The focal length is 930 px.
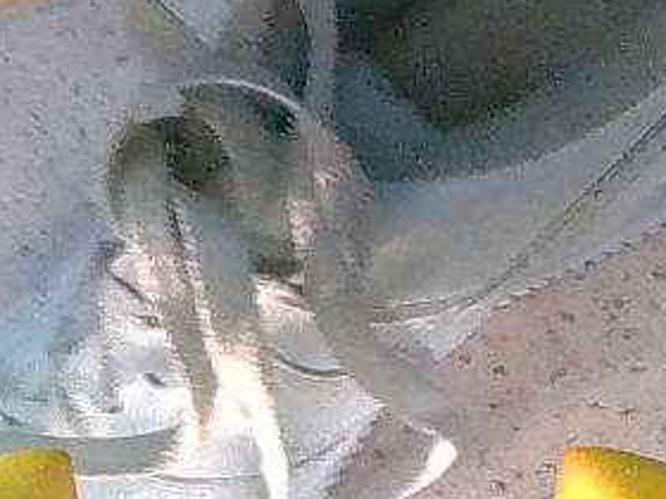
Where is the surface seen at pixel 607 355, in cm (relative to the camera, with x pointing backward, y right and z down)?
(-22.3, 6.4, 2.4)

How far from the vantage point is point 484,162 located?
0.483 ft

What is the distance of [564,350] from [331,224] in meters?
0.108

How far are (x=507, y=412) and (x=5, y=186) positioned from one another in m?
0.174

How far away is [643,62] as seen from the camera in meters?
0.140

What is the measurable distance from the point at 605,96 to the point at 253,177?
5.5 centimetres

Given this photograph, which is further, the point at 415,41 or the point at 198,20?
the point at 198,20

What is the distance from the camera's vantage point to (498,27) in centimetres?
21.5

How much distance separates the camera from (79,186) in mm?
289

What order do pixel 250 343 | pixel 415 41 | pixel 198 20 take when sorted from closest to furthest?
pixel 250 343, pixel 415 41, pixel 198 20

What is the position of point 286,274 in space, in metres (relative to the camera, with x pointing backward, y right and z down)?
(-0.144, -0.007, 0.004)

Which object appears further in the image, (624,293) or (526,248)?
(624,293)

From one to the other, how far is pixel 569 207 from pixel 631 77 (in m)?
0.024

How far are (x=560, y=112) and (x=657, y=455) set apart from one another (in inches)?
4.09

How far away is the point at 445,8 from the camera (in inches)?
8.52

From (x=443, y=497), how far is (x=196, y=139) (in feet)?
0.425

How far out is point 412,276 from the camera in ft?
0.501

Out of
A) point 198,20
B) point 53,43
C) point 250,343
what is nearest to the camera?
point 250,343

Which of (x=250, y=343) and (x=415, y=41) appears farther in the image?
(x=415, y=41)

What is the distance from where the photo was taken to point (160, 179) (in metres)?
0.136

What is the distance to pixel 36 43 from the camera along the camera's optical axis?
0.303 metres

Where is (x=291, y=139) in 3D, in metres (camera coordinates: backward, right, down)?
(-0.140, -0.006, -0.017)

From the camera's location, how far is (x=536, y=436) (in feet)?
0.745
